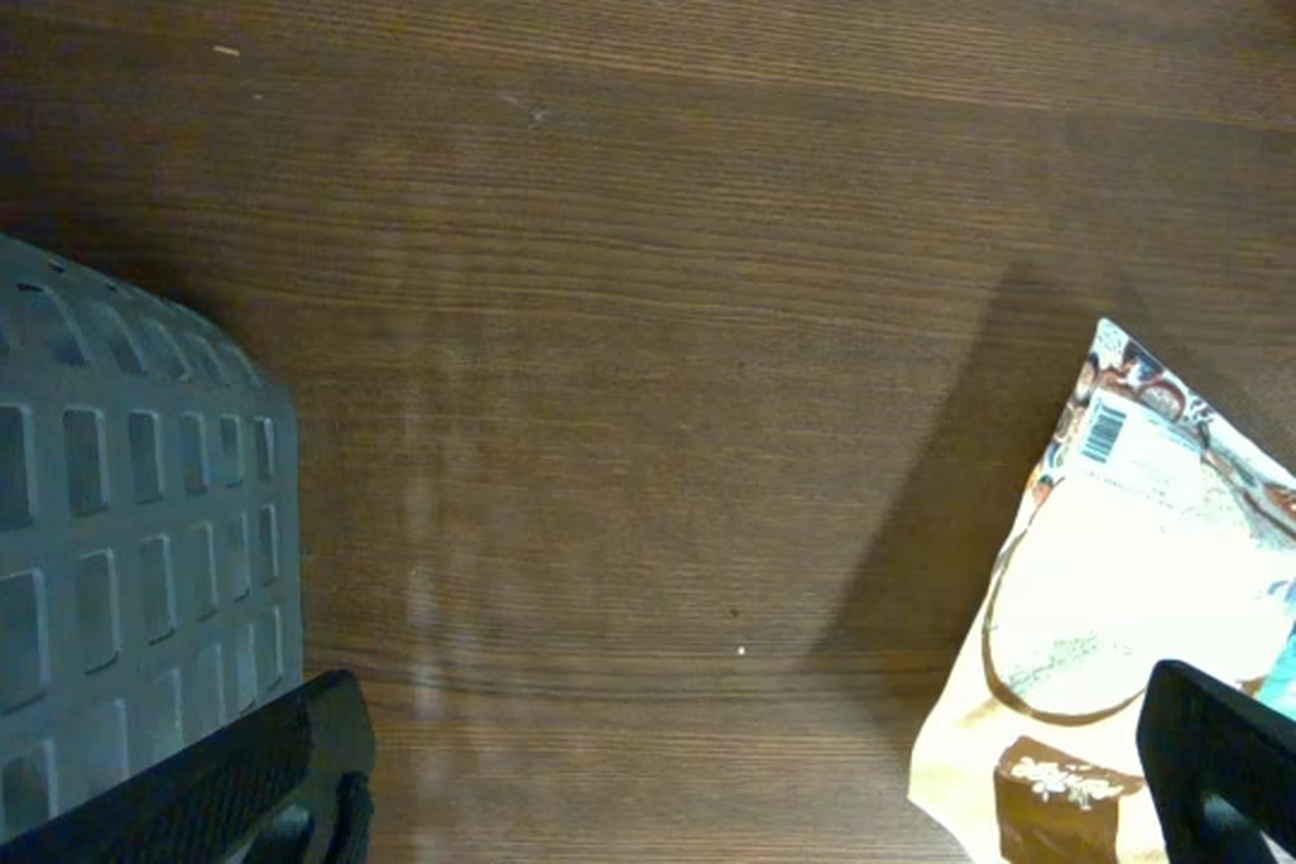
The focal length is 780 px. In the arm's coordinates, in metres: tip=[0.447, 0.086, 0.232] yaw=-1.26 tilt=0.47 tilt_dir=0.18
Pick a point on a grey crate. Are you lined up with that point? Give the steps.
Grey crate: at (142, 421)
Spot straight below the gripper: (720, 514)
Error right in the picture ≈ -0.162 m
Error up in the picture ≈ 0.035 m
Picture right, in the arm's axes = (cos(yaw), sin(yaw)) = (cos(-1.26), sin(-1.26)) = (0.306, -0.952)
Picture up, in the arm's axes = (-sin(yaw), cos(yaw)) = (0.952, 0.306)
Move = error right × picture right + error up × picture up = -0.162 × (0.306, -0.952) + 0.035 × (0.952, 0.306) = (-0.016, 0.165) m
Target = tip + move = (0.447, 0.086) + (-0.016, 0.165) = (0.431, 0.251) m
Length of the move = √((-0.016)² + 0.165²) = 0.166 m
Lined up (within 0.02 m)? 0.166 ≥ 0.02, so no
